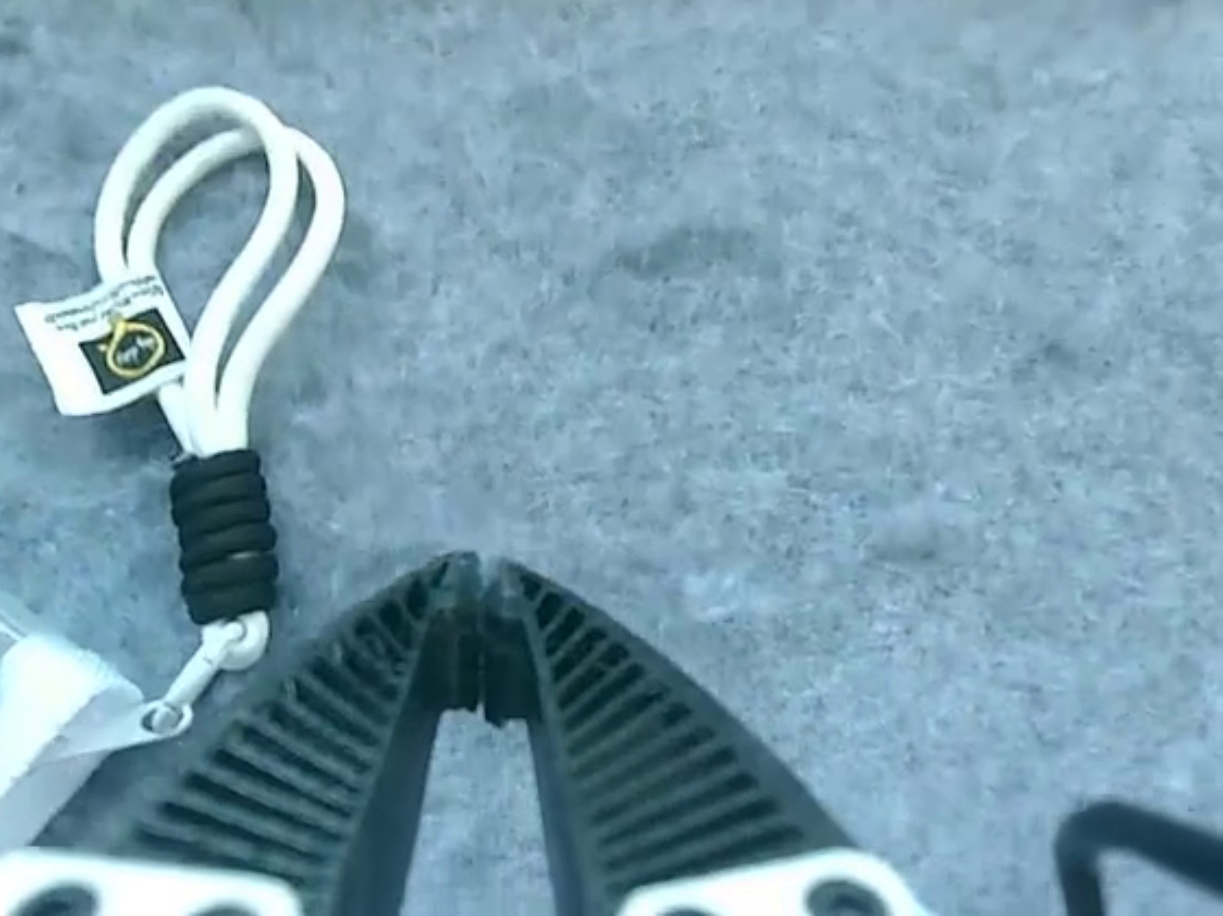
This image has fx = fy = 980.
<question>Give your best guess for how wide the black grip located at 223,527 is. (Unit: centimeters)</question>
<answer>1.7 cm</answer>
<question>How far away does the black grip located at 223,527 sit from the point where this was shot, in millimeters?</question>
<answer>180 mm</answer>
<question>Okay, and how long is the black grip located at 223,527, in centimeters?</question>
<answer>3.0 cm</answer>
